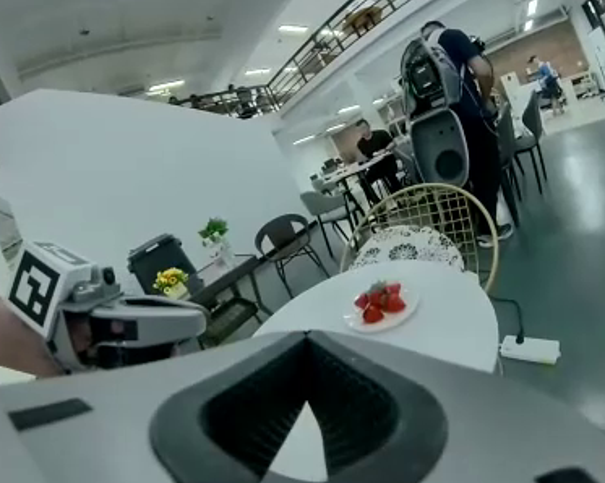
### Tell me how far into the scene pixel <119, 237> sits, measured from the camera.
Approximately 231 cm.

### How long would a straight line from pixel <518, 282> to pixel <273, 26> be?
Approximately 616 cm.

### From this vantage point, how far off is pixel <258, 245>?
Approximately 234 cm.

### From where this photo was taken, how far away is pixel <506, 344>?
Approximately 77 cm.

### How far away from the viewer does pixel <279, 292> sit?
Approximately 244 cm.

